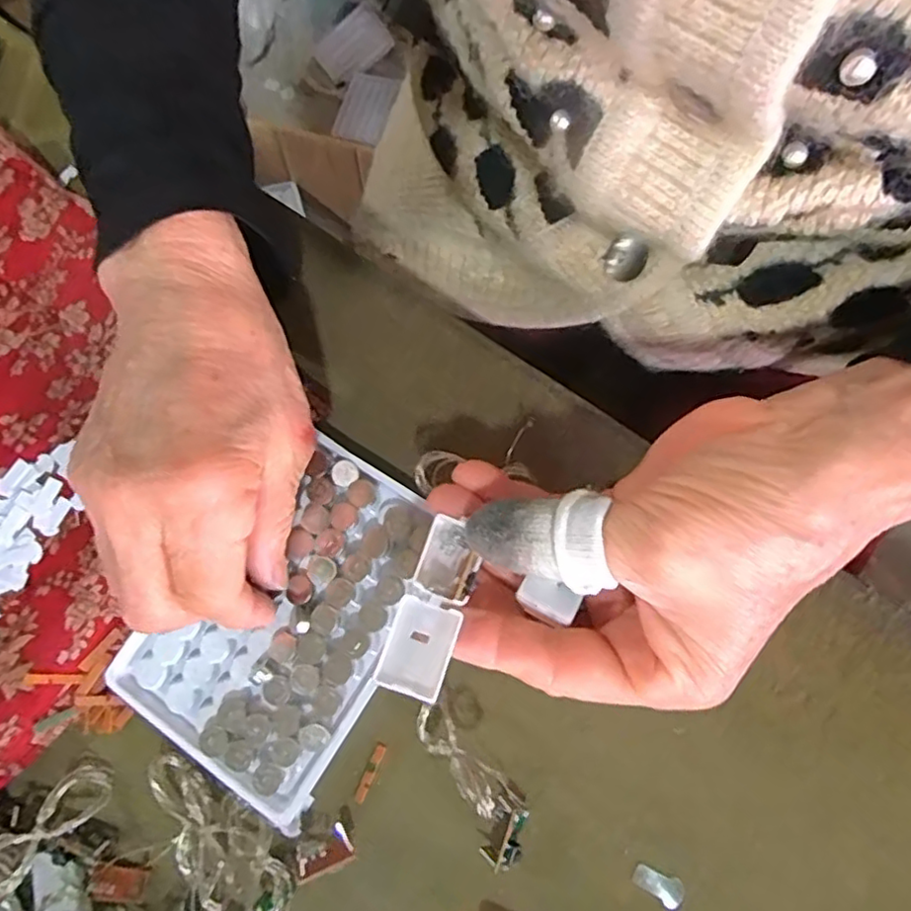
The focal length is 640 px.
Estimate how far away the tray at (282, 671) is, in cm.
25.2
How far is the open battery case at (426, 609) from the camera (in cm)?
19.8
